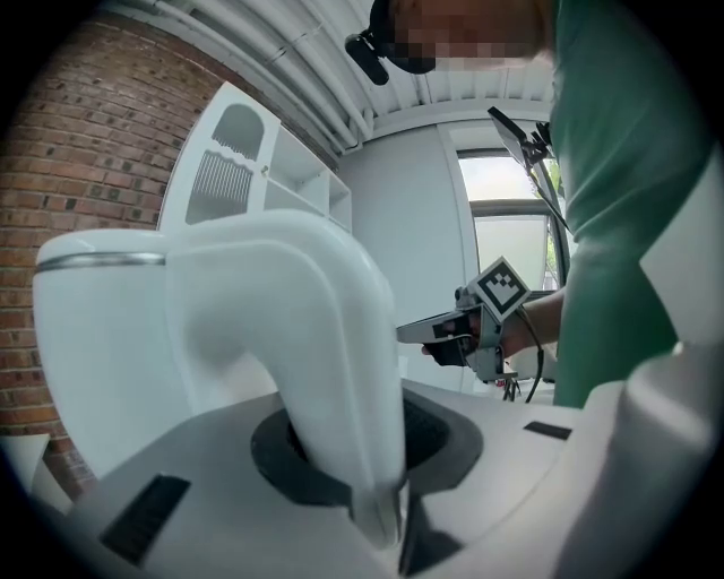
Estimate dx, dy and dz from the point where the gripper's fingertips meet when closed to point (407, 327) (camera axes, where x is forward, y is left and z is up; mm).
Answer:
(137, -60, -3)

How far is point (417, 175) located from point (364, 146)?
754mm

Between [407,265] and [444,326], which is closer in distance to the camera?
[444,326]

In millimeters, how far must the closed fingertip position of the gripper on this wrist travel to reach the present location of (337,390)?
62

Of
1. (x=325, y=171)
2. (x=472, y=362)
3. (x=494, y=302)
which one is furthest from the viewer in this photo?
(x=325, y=171)

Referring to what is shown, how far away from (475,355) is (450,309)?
3.601 ft

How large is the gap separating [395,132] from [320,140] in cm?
77.7

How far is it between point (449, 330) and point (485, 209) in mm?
1643

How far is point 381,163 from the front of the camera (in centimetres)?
143.7

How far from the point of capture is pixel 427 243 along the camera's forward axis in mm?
1256

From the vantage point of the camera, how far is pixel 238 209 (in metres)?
0.435

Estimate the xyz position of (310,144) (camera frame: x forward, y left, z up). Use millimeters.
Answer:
(1218, 463, 1308)

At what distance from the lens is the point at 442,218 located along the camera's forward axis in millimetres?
1215

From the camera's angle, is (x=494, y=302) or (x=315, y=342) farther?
(x=494, y=302)

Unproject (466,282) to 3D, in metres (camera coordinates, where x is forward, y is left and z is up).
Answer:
(1.132, -0.762, 0.056)

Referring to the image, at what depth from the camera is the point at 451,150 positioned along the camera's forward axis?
117.6cm

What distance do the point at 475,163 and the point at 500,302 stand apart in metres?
2.053

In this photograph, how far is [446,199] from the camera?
1.204 m

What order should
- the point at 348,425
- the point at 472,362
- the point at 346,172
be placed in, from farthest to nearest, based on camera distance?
the point at 346,172
the point at 472,362
the point at 348,425

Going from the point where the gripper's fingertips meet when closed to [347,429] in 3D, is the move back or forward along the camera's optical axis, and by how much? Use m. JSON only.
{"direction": "back", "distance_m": 0.058}

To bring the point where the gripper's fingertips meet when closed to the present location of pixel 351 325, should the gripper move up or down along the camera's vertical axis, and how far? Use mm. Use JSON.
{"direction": "up", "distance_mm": 42}

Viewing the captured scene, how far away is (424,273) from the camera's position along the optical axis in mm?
1254

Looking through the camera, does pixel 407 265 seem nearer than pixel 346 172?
Yes

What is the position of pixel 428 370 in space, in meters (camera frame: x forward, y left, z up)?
(1.209, -0.513, -0.630)

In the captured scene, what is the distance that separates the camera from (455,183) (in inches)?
46.20

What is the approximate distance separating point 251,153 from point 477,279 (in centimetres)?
76.6

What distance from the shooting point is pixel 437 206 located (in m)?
1.232
